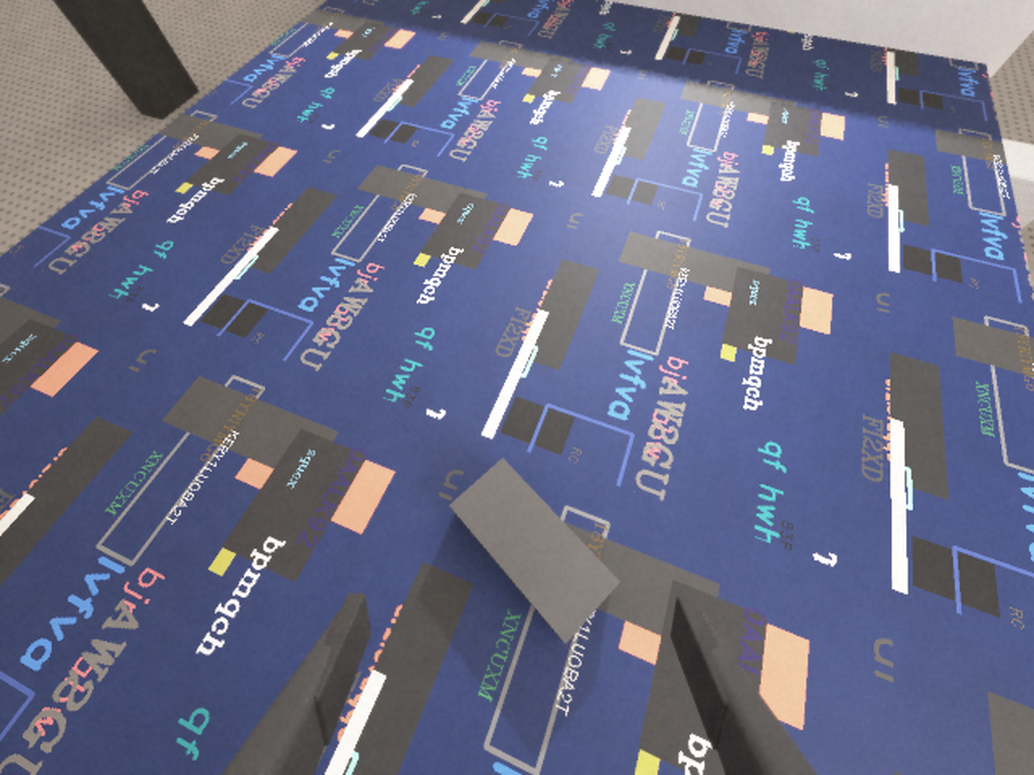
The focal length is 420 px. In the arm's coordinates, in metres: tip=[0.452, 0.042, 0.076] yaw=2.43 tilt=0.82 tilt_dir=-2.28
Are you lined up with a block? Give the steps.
Block: at (535, 549)
Spot straight below the gripper: (520, 611)
Gap right in the picture ≈ 0.007 m
Gap up in the picture ≈ 0.024 m
Picture right, in the arm's axes = (cos(yaw), sin(yaw)) = (cos(2.43), sin(2.43)) = (-0.757, 0.653)
Picture up, in the arm's axes = (-sin(yaw), cos(yaw)) = (-0.653, -0.757)
Move = gap right × picture right + gap up × picture up = 0.007 × (-0.757, 0.653) + 0.024 × (-0.653, -0.757) = (-0.021, -0.014) m
Target = tip + move = (0.452, 0.042) + (-0.021, -0.014) = (0.431, 0.028) m
Length of the move = √((-0.021)² + (-0.014)²) = 0.025 m
Lined up (within 0.02 m)? 0.025 ≥ 0.02, so no
